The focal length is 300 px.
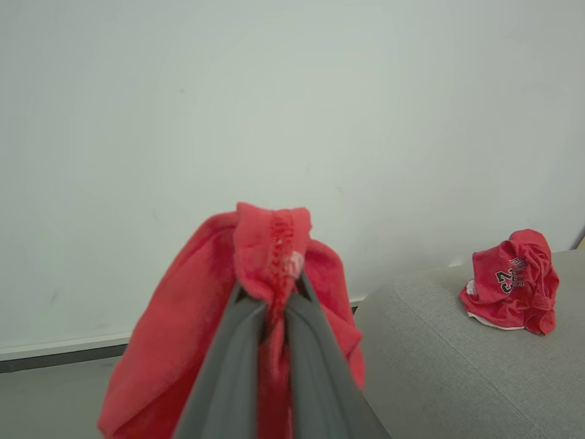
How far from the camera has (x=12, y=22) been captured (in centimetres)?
37.7

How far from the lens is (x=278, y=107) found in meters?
0.595

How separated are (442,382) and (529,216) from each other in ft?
3.231

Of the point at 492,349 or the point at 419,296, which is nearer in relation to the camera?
the point at 492,349

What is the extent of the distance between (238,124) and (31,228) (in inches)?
16.80

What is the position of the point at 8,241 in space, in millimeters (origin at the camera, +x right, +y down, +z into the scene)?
(-513, 39, 481)

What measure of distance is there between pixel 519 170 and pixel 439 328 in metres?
0.767

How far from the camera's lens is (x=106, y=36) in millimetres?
434

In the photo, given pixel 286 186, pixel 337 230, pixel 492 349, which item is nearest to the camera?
pixel 492 349

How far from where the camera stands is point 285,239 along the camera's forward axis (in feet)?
0.286

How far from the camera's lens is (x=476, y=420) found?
16.59 inches

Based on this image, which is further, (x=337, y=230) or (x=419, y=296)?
(x=337, y=230)

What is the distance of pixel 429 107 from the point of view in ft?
2.460

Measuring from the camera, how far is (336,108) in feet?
2.130

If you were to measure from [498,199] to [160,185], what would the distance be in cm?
104.2

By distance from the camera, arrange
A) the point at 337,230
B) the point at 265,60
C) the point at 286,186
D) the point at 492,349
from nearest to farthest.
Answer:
1. the point at 492,349
2. the point at 265,60
3. the point at 286,186
4. the point at 337,230

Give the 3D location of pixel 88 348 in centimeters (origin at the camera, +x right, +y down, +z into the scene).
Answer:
(-46.9, 29.7, 62.7)

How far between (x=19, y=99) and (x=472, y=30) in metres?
0.904

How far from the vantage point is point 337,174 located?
72.4 cm

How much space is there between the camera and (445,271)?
66.4cm

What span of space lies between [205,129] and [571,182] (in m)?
1.371

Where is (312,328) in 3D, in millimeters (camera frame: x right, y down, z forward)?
(5, 26, 72)
